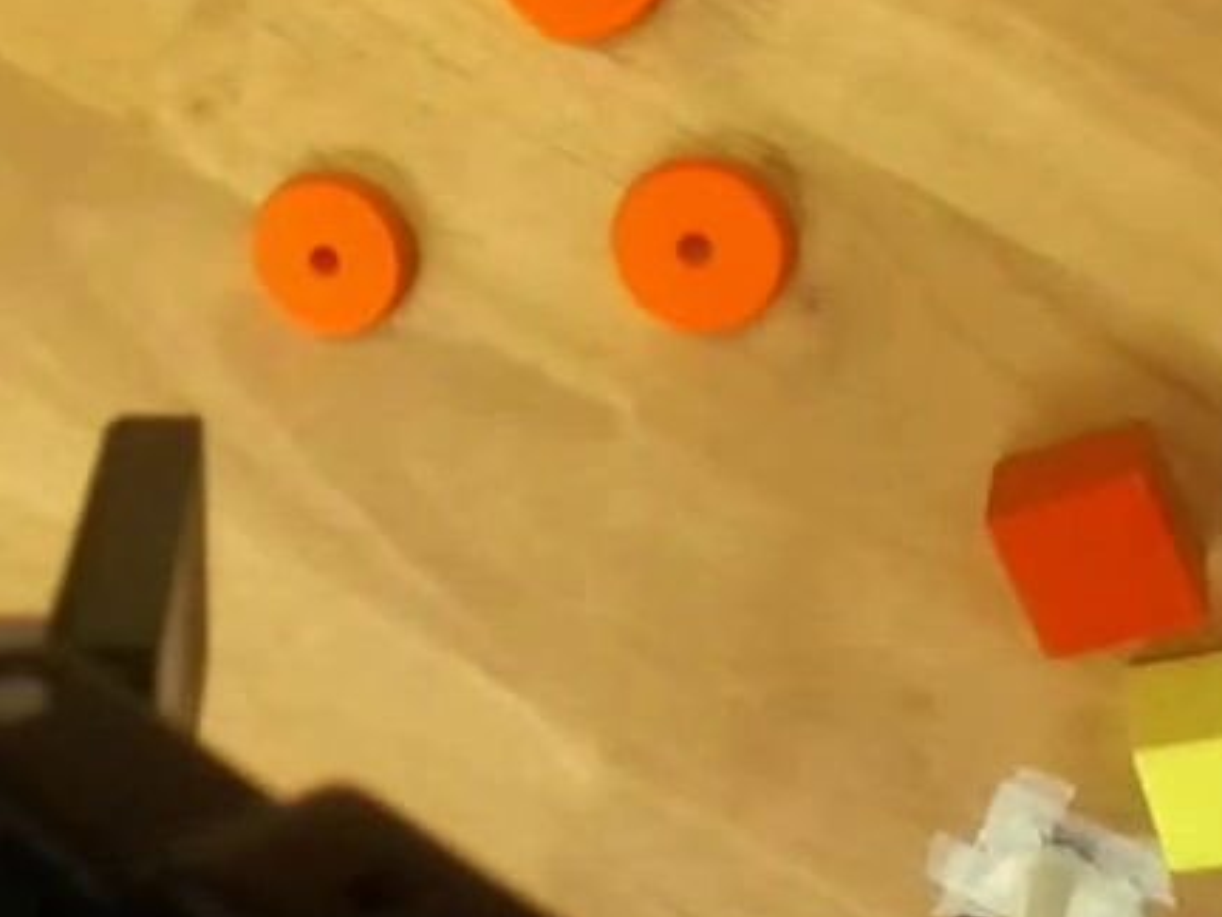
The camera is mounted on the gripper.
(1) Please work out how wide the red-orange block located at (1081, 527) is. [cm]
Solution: 3.3 cm
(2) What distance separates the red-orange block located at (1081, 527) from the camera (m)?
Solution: 0.399 m
